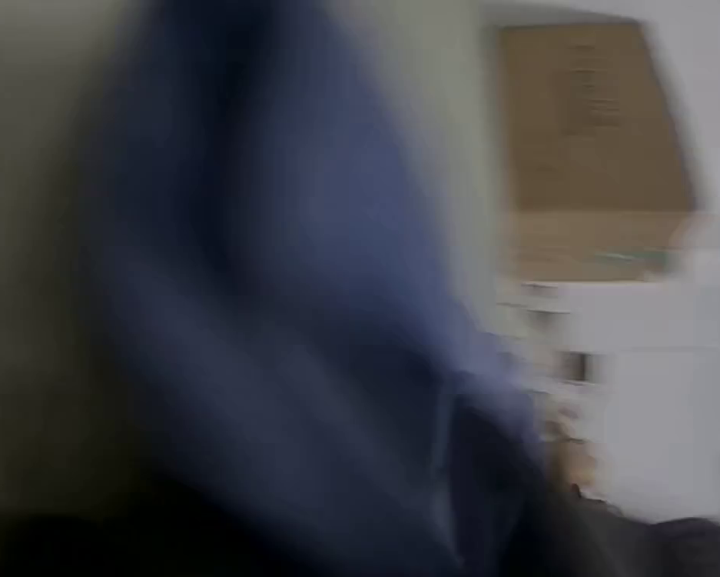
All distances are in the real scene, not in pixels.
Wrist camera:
[INFO] Distance (pixel column 569, row 366, pixel column 565, row 138): 252.6 centimetres
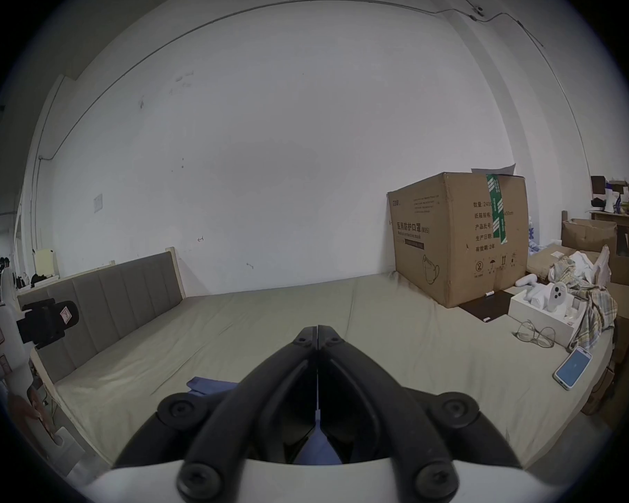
[INFO] Distance (pixel column 454, row 167, pixel column 361, row 158): 72.3 centimetres
